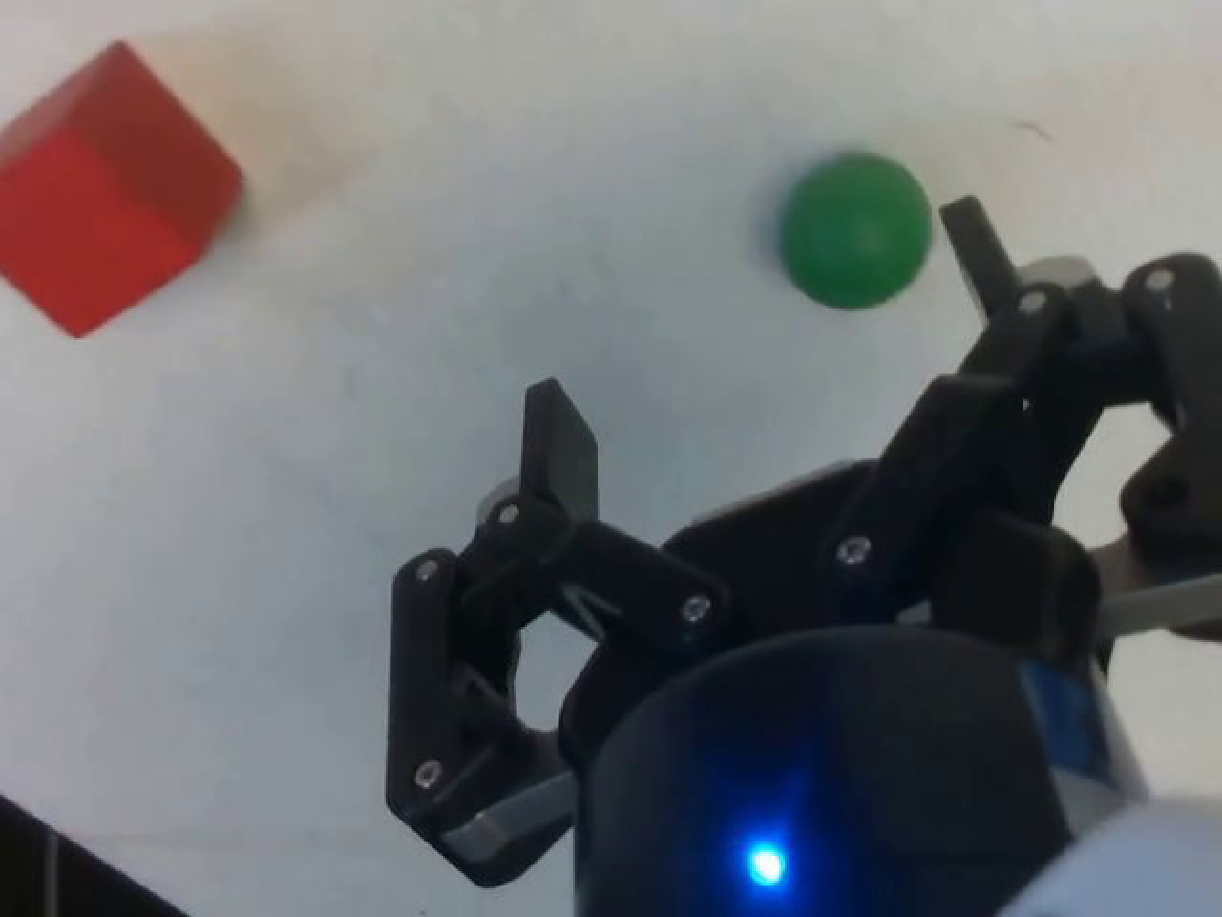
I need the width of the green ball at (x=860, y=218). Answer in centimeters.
4.1 centimeters
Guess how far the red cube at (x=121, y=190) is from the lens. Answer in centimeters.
29.6 centimeters
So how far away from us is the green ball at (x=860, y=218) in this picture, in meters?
0.313 meters
